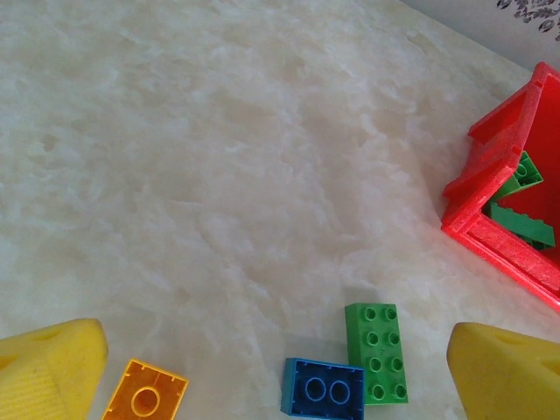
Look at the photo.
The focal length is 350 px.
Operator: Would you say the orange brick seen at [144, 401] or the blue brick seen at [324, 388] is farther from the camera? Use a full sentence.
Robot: Out of the orange brick seen at [144, 401] and the blue brick seen at [324, 388], the one further from the camera is the blue brick.
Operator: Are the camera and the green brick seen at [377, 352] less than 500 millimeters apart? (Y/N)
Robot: Y.
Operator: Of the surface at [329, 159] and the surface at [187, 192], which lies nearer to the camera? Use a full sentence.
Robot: Between the surface at [329, 159] and the surface at [187, 192], the one closer to the camera is the surface at [187, 192].
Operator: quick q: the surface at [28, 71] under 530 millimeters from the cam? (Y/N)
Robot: Y.
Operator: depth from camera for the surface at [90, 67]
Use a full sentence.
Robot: The image puts the surface at [90, 67] at a depth of 280 millimeters.
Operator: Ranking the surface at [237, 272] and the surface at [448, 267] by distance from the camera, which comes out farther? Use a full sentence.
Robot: Of the pair the surface at [237, 272] and the surface at [448, 267], the one farther out is the surface at [448, 267].
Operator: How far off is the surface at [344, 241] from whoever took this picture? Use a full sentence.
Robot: Along the camera's viewing axis, the surface at [344, 241] is 277 millimeters out.
